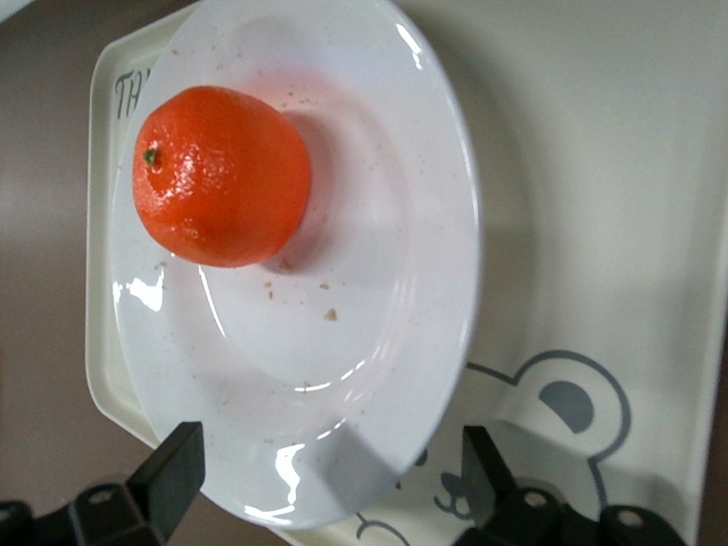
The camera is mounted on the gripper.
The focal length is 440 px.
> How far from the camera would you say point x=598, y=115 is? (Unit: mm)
131 mm.
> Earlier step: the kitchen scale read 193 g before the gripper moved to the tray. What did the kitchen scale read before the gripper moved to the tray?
The kitchen scale read 193 g.
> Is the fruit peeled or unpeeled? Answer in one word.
Unpeeled
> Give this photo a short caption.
Orange fruit on a crumb-dusted plate
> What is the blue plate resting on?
The plate is white, not blue, and it is resting on a pale tray.
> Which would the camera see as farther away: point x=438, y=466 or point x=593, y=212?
Point x=438, y=466.
